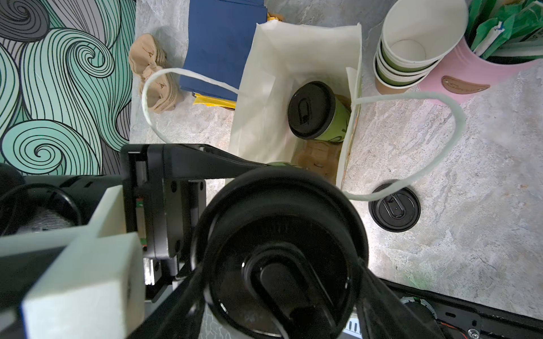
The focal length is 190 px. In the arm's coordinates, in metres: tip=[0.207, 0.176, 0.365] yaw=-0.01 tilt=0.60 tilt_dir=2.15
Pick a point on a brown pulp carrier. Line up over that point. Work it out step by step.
Brown pulp carrier: pixel (317, 156)
Going straight down, the gripper lands at: (277, 275)
Gap right in the picture ≈ -0.029 m (as if seen from straight overhead; perspective puts the point's pixel right of the landing spot)
Gap up in the picture ≈ 0.078 m
Picture right, in the arm's axes = (cos(yaw), sin(yaw)) = (cos(-0.01), sin(-0.01)) = (1.000, -0.010)
Picture up, in the arm's axes = (-sin(yaw), cos(yaw)) = (0.010, 1.000)
Move = gap right · picture right + gap up · picture up = -0.029 · (1.000, -0.010) + 0.078 · (0.010, 1.000) = (-0.028, 0.078) m
New position = tip + move = (0.207, 0.176) + (-0.028, 0.078) = (0.179, 0.254) m
Length of the move = √((-0.028)² + 0.078²) = 0.083 m
Lined up before the move (within 0.02 m)? 0.083 ≥ 0.02, so no
